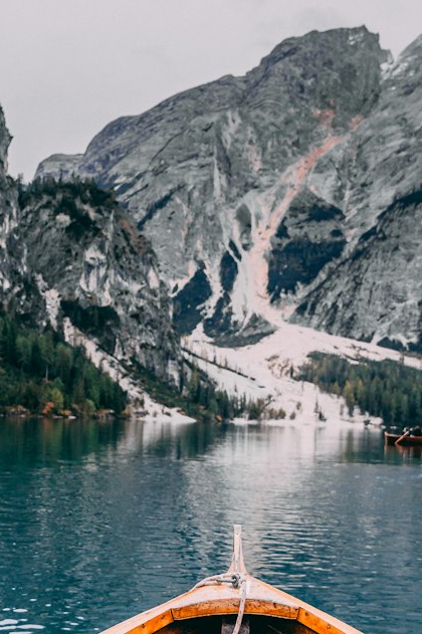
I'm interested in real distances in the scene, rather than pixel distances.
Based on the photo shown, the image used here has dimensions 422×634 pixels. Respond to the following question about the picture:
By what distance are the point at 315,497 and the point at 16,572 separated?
3641 centimetres

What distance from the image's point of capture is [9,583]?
30587 millimetres

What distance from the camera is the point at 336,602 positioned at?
28.9 meters

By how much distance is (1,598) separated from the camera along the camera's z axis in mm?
28347

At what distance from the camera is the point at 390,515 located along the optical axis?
53717 mm

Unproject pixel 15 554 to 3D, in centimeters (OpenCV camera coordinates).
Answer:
(-892, 1111, 3601)

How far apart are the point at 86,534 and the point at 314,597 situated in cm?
1657

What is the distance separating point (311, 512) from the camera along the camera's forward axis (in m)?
55.1

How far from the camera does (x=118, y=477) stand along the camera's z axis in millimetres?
73639

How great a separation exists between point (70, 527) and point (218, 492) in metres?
23.7

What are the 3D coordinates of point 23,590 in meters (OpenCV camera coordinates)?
(-7.05, 10.52, 29.55)

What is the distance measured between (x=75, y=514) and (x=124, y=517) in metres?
2.98

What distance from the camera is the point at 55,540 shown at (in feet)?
131

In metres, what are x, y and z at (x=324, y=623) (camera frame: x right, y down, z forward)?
(1.57, 4.31, 10.61)

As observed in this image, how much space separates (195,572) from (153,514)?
18.1 m

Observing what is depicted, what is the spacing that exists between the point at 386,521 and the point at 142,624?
4328 centimetres

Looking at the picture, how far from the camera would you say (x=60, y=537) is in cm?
4080

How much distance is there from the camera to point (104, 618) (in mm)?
25794
